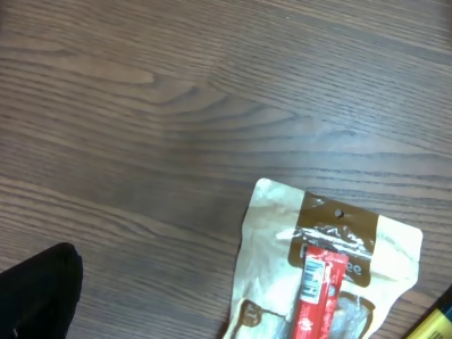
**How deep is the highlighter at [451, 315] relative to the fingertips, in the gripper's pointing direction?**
14.3 cm more.

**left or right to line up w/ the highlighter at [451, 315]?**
For the highlighter at [451, 315], it's right.

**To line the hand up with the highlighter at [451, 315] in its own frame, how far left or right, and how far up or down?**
It's 15.2 cm right and 20.4 cm down in the gripper's frame.

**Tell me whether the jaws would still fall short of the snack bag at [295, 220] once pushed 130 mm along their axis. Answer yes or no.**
yes

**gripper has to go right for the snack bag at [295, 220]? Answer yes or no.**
yes

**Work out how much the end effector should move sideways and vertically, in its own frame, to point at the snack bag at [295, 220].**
Aligning the claw with the snack bag at [295, 220] in the tool frame takes 1.9 cm right and 13.2 cm down.

